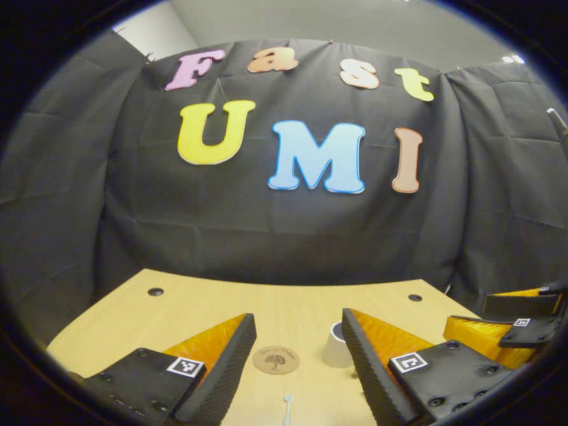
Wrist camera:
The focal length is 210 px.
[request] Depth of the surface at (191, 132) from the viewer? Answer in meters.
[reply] 0.844
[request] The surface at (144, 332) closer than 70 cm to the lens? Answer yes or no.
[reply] Yes
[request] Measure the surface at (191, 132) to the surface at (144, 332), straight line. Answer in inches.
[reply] 36.7
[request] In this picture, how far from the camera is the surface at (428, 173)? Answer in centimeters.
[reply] 81.3
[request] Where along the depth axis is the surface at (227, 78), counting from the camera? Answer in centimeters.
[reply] 81.9
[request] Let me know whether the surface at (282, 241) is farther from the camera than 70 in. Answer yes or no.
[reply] No
